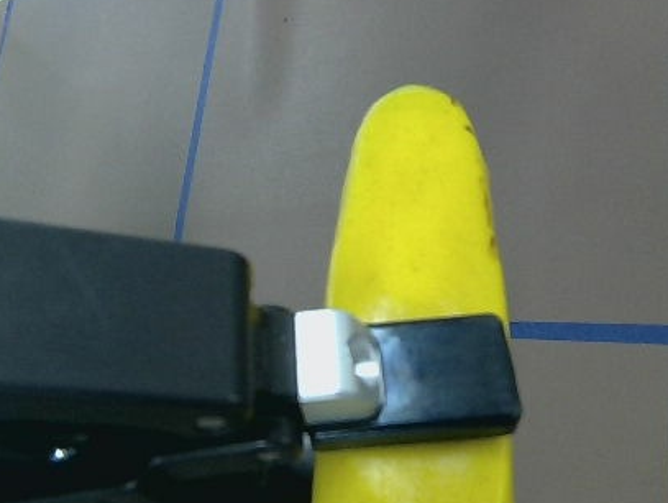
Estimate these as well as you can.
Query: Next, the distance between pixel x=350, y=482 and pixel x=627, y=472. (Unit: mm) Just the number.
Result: 293
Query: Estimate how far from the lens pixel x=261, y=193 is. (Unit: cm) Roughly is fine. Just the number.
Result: 59
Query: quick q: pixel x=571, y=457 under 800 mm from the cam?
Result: Yep
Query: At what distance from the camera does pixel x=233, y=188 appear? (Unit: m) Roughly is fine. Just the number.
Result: 0.61
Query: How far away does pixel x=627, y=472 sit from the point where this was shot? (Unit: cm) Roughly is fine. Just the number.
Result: 38
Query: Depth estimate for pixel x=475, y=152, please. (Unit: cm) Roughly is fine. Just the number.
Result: 16
